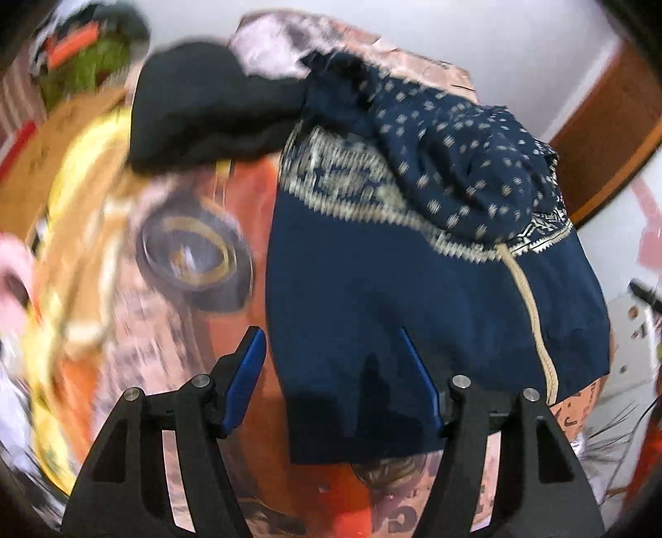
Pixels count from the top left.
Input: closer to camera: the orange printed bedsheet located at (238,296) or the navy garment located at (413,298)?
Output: The navy garment
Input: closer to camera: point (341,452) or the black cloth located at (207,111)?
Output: Point (341,452)
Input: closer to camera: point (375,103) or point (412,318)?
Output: Point (412,318)
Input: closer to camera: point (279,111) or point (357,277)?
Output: Point (357,277)
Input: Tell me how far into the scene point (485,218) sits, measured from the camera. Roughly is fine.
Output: 20 cm
